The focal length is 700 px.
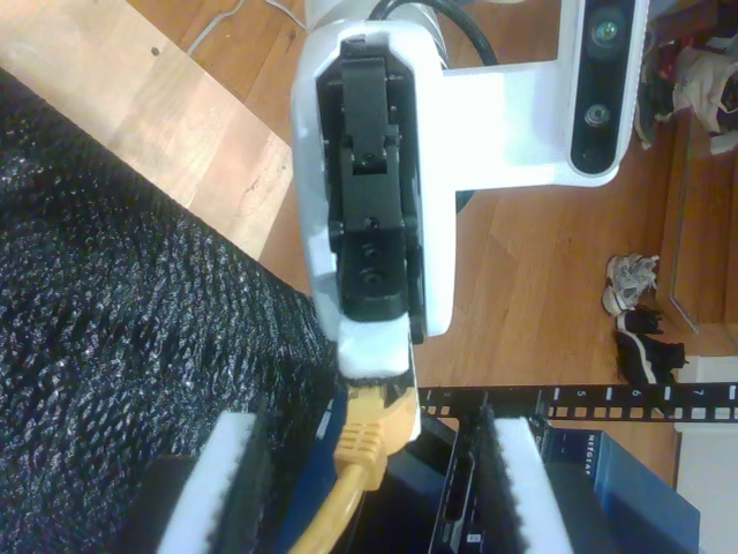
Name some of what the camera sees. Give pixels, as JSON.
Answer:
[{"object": "boot", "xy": [370, 433]}]

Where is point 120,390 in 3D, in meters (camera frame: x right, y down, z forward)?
(-0.174, 0.079, 0.479)

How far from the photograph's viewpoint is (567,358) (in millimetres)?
2228

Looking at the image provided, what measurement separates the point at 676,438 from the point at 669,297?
57.4 centimetres

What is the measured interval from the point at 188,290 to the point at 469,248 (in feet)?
4.779

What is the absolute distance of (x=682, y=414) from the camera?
19.11 inches

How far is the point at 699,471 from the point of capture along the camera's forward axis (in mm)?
2607

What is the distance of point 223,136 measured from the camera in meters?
0.654

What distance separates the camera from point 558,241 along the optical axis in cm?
225.6

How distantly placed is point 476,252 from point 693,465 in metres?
1.376

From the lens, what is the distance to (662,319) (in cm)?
256.9

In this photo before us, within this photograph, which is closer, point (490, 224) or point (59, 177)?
point (59, 177)

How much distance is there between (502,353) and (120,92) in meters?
1.541

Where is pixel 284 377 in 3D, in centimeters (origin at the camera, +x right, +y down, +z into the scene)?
(-7.6, 8.5, 57.5)

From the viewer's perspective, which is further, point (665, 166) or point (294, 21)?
point (665, 166)

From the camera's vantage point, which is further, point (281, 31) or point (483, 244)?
point (483, 244)

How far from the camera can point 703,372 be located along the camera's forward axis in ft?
8.737

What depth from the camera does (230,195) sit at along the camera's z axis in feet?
2.144
